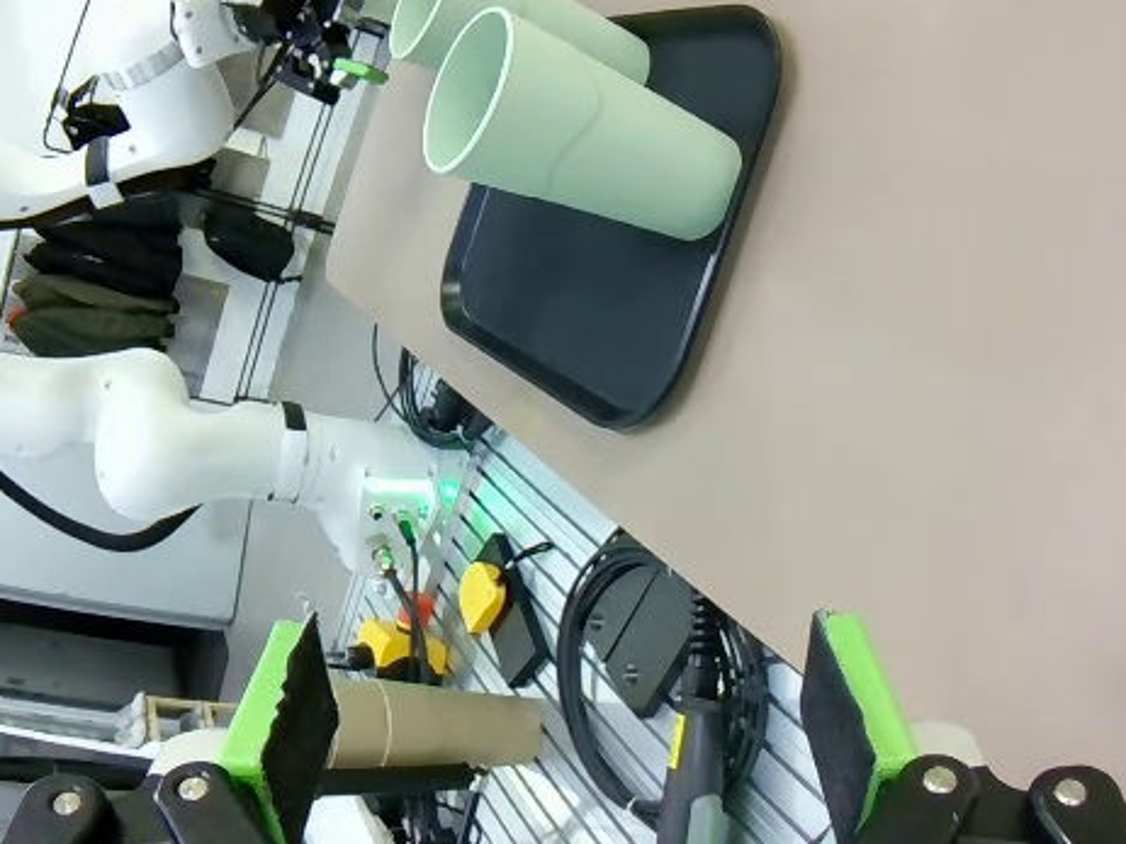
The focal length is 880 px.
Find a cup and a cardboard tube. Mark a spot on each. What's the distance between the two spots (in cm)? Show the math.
Cup: pixel (531, 120), depth ≈ 39.1 cm
Cardboard tube: pixel (397, 723), depth ≈ 69.0 cm
Offset across the image ≈ 41.6 cm
Depth offset = 69.0 − 39.1 = 29.9 cm
Distance = √(offset across the image² + depth offset²) = √(41.6² + 29.9²) = 51.2 cm
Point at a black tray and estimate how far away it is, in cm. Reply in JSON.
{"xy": [584, 302], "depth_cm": 57.9}
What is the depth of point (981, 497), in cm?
31.5
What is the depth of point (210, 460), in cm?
87.5
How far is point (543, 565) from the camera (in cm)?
82.0
